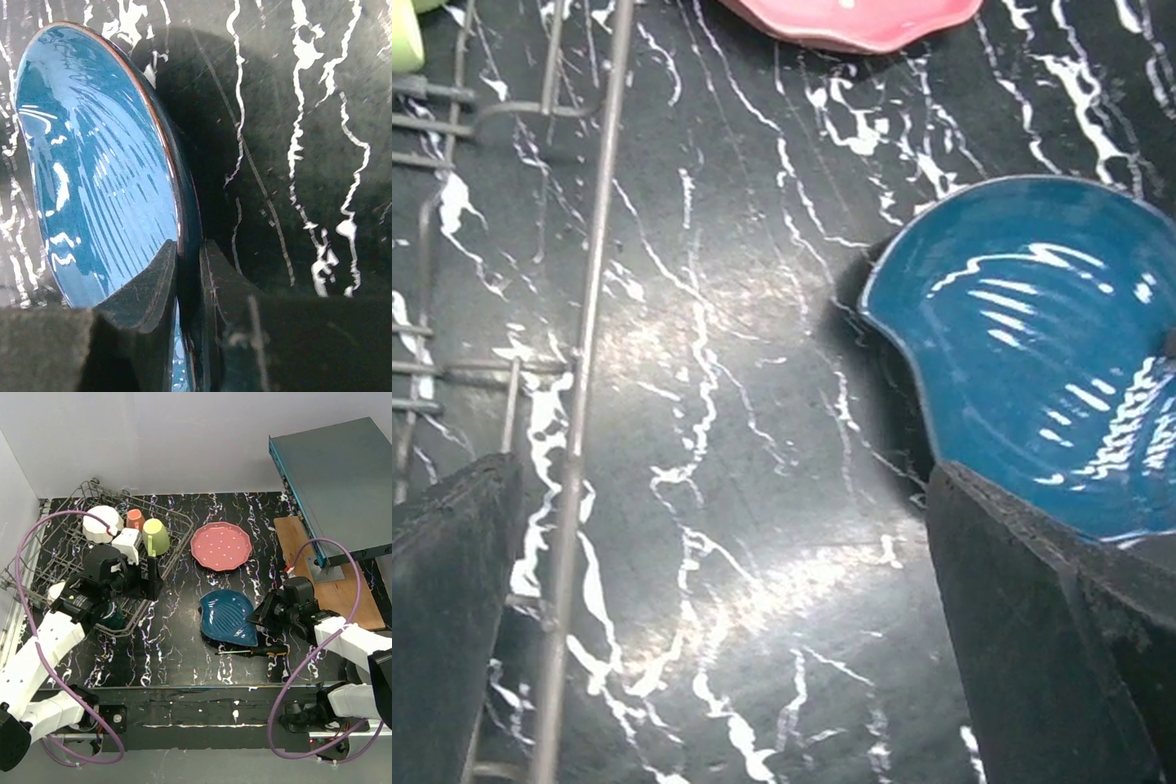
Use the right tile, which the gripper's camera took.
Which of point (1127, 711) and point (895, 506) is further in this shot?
point (895, 506)

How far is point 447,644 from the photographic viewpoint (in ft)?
0.363

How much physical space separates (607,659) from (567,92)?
0.242 meters

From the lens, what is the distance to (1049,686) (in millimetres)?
96

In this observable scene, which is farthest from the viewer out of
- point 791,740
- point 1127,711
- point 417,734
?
point 791,740

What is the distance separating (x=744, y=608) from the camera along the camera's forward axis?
0.337 m

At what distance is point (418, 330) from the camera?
0.305 meters

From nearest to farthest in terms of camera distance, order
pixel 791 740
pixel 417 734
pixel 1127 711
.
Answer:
pixel 1127 711
pixel 417 734
pixel 791 740

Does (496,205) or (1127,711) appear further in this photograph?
(496,205)

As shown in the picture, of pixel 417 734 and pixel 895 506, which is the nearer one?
pixel 417 734

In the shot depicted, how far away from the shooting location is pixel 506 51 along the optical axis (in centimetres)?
33.0

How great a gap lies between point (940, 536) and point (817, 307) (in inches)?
8.99

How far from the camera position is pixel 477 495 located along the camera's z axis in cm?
12.3

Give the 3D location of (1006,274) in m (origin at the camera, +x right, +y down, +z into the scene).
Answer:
(0.100, -0.053, 0.361)

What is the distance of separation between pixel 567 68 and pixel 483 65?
0.035 metres

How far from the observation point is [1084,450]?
360 millimetres

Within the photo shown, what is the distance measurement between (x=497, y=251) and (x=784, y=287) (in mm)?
126

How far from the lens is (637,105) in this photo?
34.6 centimetres

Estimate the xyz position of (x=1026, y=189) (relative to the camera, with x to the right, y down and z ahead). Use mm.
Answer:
(109, -91, 359)

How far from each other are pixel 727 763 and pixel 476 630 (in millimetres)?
237

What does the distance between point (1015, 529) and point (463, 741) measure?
9.0 cm

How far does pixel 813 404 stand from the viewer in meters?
0.357

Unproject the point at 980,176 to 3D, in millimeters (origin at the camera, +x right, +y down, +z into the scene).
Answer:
(98, -108, 397)
